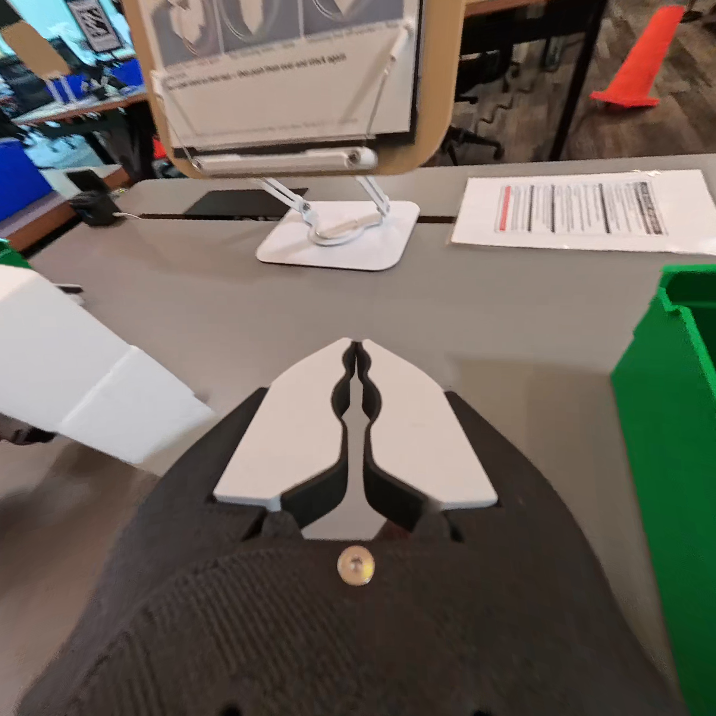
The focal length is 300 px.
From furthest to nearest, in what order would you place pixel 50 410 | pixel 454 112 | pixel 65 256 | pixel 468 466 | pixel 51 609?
pixel 454 112
pixel 65 256
pixel 51 609
pixel 50 410
pixel 468 466

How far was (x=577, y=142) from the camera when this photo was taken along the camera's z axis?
1.886 m

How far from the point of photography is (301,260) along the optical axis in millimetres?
430

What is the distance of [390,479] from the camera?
6.9 cm

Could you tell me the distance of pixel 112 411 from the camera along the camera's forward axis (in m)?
0.151

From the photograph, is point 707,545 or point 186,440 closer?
point 707,545

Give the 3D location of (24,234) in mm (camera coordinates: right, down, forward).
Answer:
(-680, -251, 612)

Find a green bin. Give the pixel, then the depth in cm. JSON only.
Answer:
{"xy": [678, 426], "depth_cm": 16.0}

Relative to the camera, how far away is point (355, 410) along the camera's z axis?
278 millimetres

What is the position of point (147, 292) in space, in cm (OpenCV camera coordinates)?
(-32.3, -10.1, 46.0)

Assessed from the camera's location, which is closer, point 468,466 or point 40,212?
point 468,466

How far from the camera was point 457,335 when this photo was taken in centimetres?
30.8

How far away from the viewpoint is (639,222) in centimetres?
35.5

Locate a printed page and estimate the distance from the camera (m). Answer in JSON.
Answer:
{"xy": [581, 209], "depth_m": 0.389}

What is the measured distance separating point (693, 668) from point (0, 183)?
1.176 m

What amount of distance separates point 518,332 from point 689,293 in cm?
11.9

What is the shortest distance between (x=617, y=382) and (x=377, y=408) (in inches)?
9.65

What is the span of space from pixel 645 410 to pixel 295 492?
0.237 metres

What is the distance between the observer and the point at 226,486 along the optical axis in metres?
0.067
